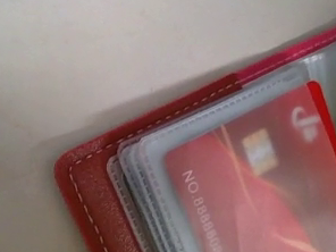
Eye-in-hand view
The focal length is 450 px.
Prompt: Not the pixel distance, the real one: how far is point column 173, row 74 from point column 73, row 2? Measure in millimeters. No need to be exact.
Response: 32 mm.

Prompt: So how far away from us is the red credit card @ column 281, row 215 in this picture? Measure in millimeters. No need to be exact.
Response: 118 mm.

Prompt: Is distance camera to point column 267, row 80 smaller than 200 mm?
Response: Yes.

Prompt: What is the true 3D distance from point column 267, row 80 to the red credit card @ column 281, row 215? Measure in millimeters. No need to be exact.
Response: 39 mm.

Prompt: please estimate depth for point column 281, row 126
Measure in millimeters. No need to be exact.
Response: 120 mm.

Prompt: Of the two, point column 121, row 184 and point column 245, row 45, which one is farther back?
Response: Point column 245, row 45.

